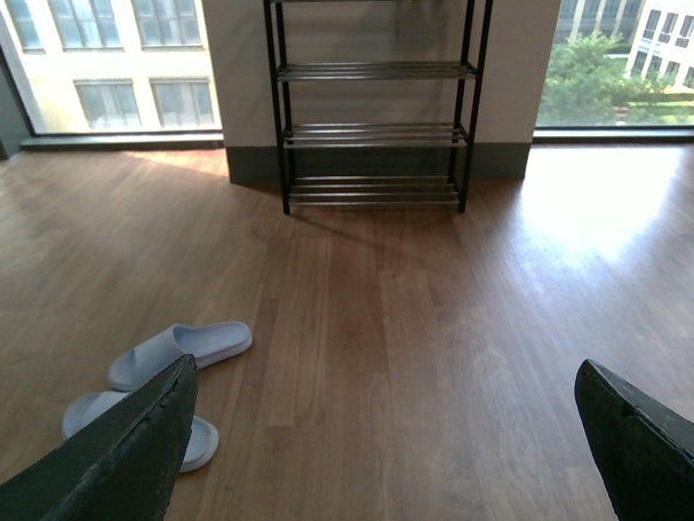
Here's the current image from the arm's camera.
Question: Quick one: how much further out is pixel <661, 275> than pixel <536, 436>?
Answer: roughly 344 millimeters

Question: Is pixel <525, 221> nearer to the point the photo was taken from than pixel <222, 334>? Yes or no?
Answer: no

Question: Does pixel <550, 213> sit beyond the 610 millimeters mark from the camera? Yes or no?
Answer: yes

